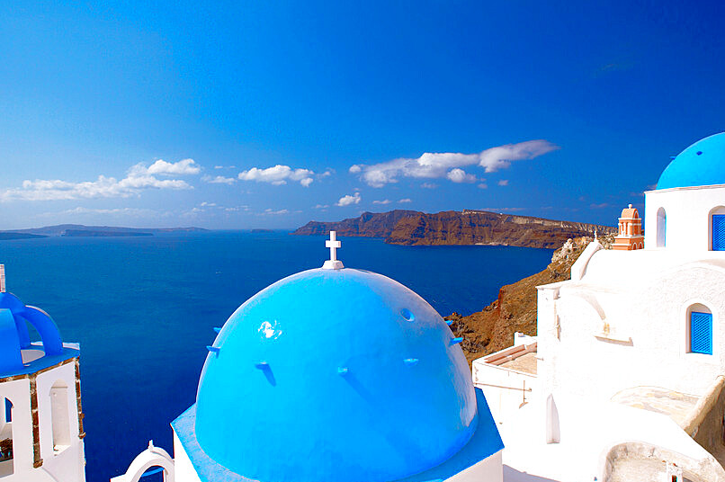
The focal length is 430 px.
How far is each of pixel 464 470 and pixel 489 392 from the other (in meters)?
12.0

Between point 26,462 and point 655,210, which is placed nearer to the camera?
point 26,462

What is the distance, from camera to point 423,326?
508cm

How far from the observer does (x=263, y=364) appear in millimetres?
4563

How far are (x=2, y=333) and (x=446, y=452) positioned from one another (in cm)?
687

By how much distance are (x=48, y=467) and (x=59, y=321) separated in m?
46.9

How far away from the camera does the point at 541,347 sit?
1378 cm

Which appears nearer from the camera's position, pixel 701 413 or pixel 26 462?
pixel 26 462

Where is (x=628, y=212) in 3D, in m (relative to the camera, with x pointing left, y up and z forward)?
(-16.82, 1.82, 27.36)

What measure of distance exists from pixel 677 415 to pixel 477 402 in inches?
253

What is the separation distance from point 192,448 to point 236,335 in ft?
4.31

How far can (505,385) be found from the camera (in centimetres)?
1555

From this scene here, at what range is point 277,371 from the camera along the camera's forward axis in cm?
454

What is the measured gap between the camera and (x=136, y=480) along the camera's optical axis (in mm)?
7181

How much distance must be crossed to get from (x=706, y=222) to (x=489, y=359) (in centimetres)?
913

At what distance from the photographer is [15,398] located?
6882 mm

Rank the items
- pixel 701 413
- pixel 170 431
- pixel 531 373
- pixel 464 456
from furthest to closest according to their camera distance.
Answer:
1. pixel 170 431
2. pixel 531 373
3. pixel 701 413
4. pixel 464 456

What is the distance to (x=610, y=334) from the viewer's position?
11.7 metres

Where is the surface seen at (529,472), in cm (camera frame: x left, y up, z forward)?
(-274, -378, 731)

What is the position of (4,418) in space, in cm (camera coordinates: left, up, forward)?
(716, -353, 887)

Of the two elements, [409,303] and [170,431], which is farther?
[170,431]

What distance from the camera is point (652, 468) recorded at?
17.2 feet

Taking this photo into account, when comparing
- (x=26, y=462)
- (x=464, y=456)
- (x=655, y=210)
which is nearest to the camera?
(x=464, y=456)
